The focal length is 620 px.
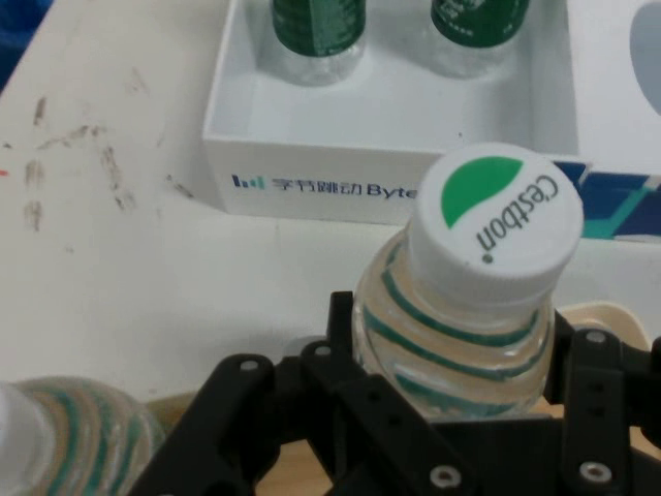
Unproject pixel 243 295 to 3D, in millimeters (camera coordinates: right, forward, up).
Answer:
(-51, 361, -28)

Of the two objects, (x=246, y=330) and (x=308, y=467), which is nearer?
(x=308, y=467)

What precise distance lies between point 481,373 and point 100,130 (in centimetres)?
34.0

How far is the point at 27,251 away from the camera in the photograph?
376mm

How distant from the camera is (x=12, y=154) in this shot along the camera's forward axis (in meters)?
0.406

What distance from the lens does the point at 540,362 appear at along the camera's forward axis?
0.153 meters

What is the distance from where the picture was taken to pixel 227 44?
343mm

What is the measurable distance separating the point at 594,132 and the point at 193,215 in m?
0.231

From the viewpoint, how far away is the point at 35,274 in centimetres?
36.9

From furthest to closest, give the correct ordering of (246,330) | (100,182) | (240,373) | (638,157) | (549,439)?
(100,182) → (246,330) → (638,157) → (240,373) → (549,439)

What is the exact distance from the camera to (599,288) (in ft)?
1.171

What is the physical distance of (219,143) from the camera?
31.6cm

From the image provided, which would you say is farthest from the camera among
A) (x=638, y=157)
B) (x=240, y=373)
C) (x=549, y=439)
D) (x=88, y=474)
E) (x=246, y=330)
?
(x=246, y=330)

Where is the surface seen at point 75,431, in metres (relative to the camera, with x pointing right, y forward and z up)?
(-0.075, 0.185, -0.054)

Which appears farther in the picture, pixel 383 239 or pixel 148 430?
pixel 383 239

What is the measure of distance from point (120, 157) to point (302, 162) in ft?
0.472

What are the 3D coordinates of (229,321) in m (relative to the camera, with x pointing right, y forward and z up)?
(-0.057, 0.354, -0.042)

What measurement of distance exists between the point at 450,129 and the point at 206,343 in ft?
0.670

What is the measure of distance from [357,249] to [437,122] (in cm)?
10.5

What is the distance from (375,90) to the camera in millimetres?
421

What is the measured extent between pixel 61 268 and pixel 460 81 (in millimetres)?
280

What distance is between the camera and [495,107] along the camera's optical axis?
0.412 m

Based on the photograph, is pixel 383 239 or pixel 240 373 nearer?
pixel 240 373
